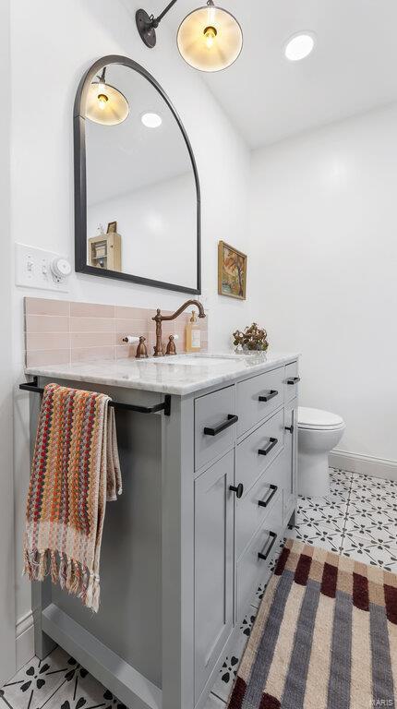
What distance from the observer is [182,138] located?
5.51ft

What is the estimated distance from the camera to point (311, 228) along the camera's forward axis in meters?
2.46

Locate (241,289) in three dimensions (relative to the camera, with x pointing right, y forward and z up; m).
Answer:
(0.34, 2.48, 0.52)

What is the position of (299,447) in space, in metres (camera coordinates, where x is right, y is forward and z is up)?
(0.64, 1.96, -0.58)

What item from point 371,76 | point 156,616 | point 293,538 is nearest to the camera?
point 156,616

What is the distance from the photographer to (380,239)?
2.22m

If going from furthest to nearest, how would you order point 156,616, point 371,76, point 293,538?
point 371,76, point 293,538, point 156,616

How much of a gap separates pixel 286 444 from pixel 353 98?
7.66ft

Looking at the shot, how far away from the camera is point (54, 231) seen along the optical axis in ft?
3.49

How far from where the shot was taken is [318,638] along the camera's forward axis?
1069 mm

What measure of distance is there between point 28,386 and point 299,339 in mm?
2119

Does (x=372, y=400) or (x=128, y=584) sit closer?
(x=128, y=584)

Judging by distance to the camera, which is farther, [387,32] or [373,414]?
[373,414]

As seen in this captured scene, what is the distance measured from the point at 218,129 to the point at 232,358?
1633mm

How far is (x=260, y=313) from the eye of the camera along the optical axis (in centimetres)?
271

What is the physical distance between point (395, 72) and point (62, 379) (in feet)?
8.63

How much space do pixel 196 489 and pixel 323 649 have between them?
2.73 ft

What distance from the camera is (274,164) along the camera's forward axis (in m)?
2.58

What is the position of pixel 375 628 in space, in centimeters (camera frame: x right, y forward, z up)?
(63, 111, -98)

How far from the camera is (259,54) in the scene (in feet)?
5.82

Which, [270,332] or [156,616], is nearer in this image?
[156,616]

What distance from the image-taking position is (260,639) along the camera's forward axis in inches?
42.1

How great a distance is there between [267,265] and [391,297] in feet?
3.19
